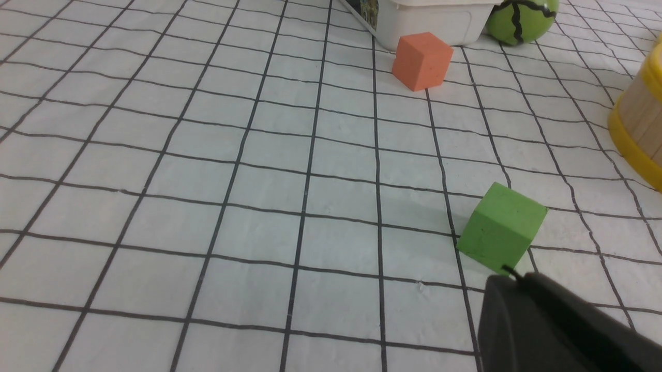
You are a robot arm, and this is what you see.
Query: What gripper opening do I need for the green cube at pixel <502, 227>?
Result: 3.5 centimeters
